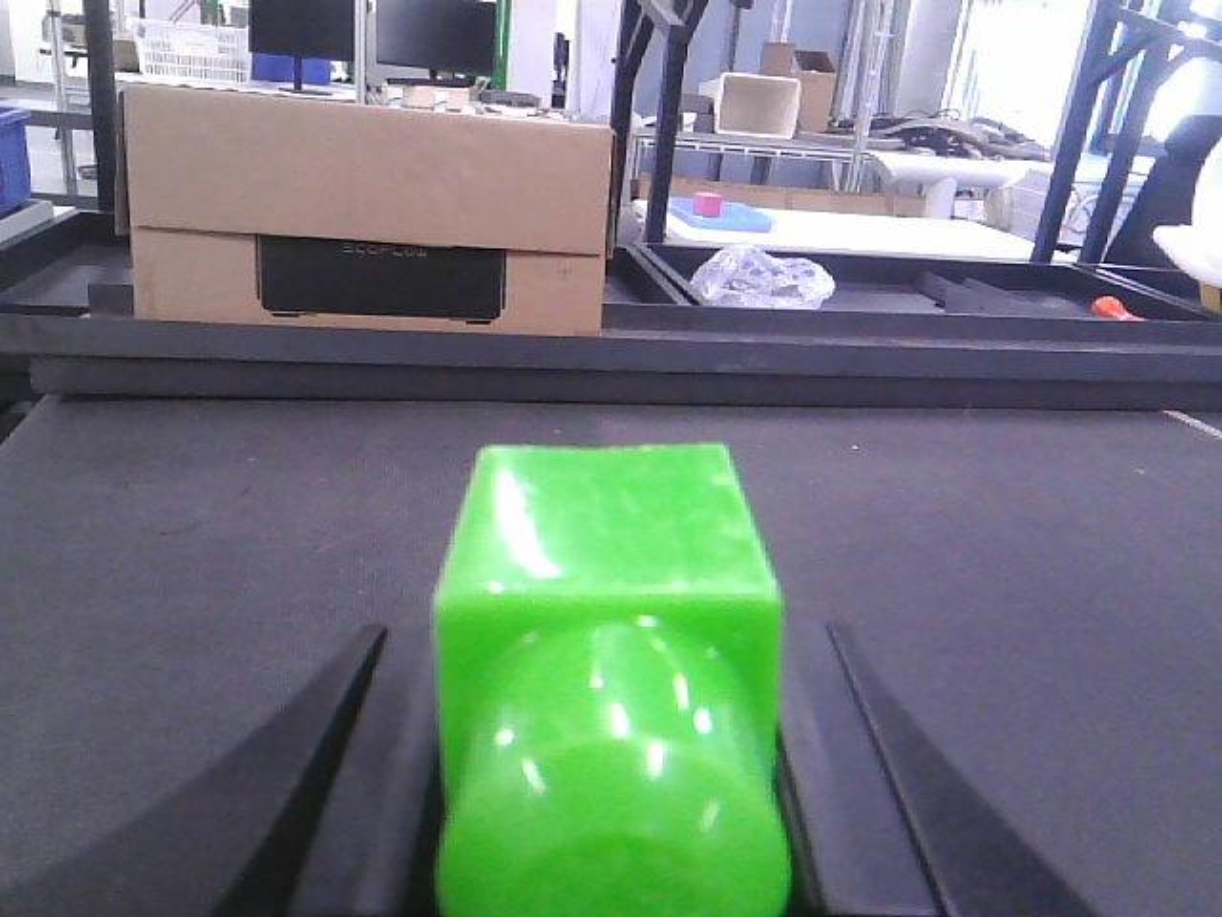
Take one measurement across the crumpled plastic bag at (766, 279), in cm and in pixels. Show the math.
Physical size ≈ 25.7 cm
Edges: (694, 274), (835, 284)
Size in the image = √((835 - 694)² + (284 - 274)²) = 141 px
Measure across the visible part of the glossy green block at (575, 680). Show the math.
Physical size ≈ 3.2 cm
Edges: (438, 682), (778, 679)
Size in the image = √((778 - 438)² + (682 - 679)²) = 340 px
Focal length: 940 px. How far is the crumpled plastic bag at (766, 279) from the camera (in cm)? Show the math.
Depth = focal length × physical size / size in the image = 940 × 25.7 / 141 = 171.3 cm
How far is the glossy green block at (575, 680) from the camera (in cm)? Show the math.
Depth = focal length × physical size / size in the image = 940 × 3.2 / 340 = 8.8 cm
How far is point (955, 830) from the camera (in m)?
0.08
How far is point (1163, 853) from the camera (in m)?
0.50
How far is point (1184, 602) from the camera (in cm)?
74.5
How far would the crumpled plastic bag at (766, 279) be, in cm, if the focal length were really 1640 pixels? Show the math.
Depth = focal length × physical size / size in the image = 1640 × 25.7 / 141 = 298.9 cm
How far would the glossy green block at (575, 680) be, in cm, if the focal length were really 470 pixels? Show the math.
Depth = focal length × physical size / size in the image = 470 × 3.2 / 340 = 4.4 cm
